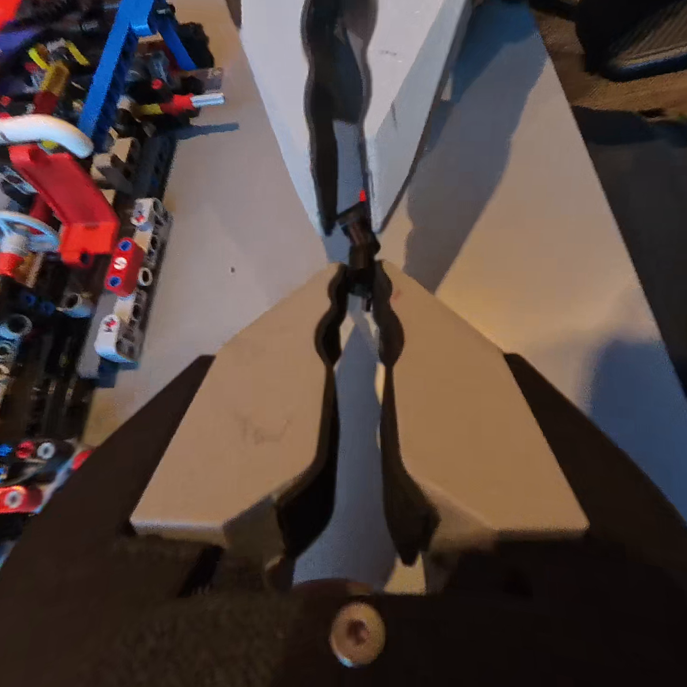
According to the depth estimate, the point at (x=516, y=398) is 3.3 inches from the camera.
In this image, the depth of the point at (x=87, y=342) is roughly 7.4 inches.
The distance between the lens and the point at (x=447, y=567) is 2.9 inches.
